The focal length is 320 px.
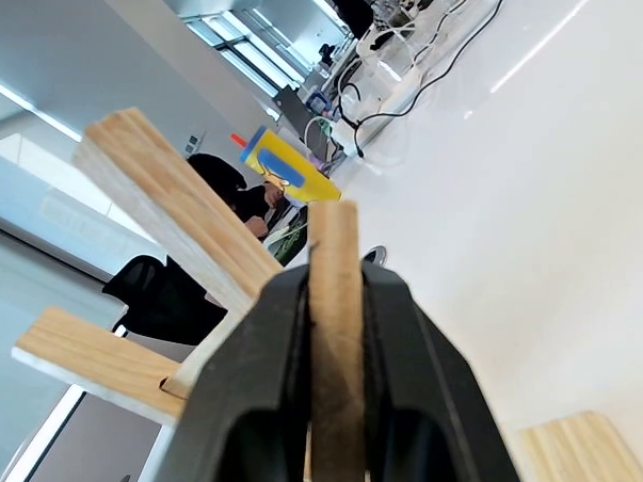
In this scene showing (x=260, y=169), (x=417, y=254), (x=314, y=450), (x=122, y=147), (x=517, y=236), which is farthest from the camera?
(x=260, y=169)

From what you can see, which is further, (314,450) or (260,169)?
(260,169)

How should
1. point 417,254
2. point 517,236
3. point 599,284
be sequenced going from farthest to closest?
point 417,254
point 517,236
point 599,284

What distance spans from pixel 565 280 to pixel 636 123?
0.382 feet

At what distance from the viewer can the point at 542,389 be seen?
161 mm

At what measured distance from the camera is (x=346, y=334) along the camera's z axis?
0.071 meters

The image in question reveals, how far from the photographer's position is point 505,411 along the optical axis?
0.554 feet

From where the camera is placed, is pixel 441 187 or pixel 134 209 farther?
pixel 441 187

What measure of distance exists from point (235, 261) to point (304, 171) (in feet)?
1.752

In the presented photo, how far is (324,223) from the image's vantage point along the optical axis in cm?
8.4

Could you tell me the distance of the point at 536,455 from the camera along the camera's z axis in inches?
5.50

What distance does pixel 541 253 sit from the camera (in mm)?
208

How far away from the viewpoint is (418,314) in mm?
68

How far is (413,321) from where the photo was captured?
66mm

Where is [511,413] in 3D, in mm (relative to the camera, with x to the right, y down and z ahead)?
(101, 91, 166)

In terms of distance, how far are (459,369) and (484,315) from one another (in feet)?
0.589

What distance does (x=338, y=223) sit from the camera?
0.276ft

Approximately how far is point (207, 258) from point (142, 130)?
0.059 meters

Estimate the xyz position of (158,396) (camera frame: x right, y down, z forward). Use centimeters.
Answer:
(-11.1, 10.6, 21.6)

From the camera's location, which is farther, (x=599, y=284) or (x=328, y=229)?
(x=599, y=284)

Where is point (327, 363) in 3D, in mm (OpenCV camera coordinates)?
(1, 27, 70)

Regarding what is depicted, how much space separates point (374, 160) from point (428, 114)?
12.8 centimetres

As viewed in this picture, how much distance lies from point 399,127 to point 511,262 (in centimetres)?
45.2
